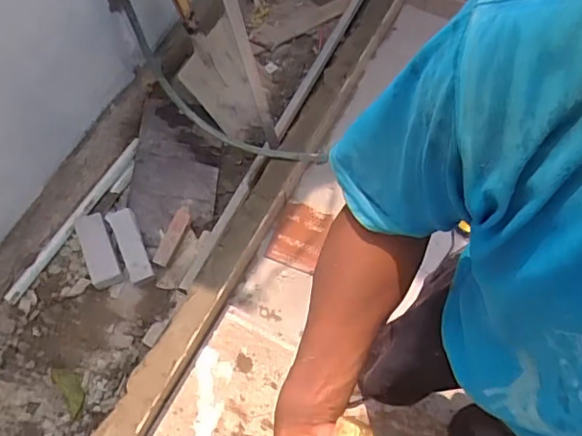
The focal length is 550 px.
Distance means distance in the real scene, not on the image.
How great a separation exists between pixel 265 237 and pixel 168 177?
338mm

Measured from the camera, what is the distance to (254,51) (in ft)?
5.476

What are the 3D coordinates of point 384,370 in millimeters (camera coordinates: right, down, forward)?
(140, 227, 818)

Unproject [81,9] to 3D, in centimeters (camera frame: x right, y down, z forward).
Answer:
(-46.9, -46.7, 122.4)

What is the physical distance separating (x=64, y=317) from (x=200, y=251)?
0.377 metres

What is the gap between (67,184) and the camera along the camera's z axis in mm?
1447

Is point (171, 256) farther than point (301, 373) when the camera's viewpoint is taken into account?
Yes

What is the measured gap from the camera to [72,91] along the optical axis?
136.0 cm

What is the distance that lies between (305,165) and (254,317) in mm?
414

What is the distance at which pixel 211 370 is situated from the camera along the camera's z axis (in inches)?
51.18

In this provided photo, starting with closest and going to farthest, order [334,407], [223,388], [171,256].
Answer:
[334,407], [223,388], [171,256]

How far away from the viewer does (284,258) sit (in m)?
1.410

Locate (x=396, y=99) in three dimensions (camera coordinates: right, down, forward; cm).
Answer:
(6.3, -7.1, 33.0)

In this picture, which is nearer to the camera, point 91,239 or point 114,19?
point 114,19

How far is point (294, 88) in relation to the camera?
1.720m

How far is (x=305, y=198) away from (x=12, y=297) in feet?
2.591

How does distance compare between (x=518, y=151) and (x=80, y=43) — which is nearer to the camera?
(x=518, y=151)

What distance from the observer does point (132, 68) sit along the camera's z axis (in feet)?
4.717

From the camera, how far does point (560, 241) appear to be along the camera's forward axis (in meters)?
0.249

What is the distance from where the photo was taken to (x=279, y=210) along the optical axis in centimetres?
143.5

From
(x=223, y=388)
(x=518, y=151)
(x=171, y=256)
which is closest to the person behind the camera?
(x=518, y=151)

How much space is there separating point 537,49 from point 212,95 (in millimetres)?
1375

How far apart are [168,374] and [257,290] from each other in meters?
0.297
